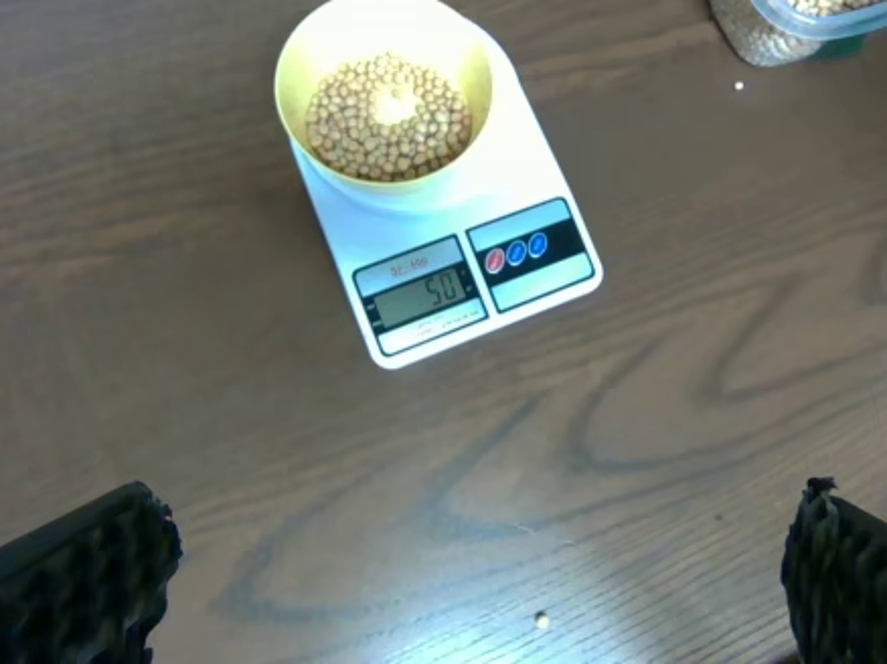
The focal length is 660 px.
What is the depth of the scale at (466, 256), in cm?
41.4
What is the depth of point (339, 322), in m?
0.400
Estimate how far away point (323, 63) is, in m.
0.372
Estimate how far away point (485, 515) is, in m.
0.381
